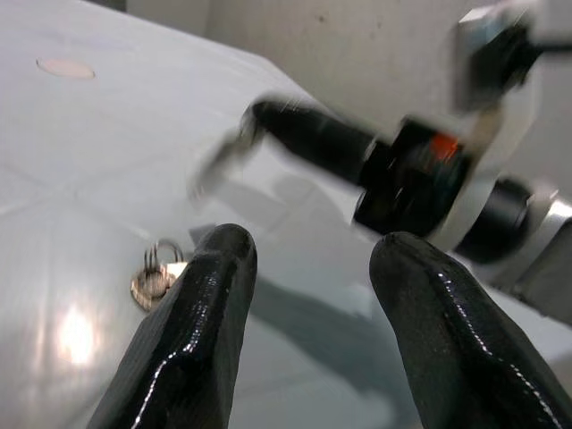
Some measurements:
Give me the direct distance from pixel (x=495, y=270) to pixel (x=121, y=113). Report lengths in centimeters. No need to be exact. Close to 31 centimeters.
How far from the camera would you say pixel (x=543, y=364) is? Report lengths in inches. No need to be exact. It's roughly 2 inches from the lens.
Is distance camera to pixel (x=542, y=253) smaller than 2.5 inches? No
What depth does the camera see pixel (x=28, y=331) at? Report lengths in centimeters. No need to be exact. 14 centimeters or so.
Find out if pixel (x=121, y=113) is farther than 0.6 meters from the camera No
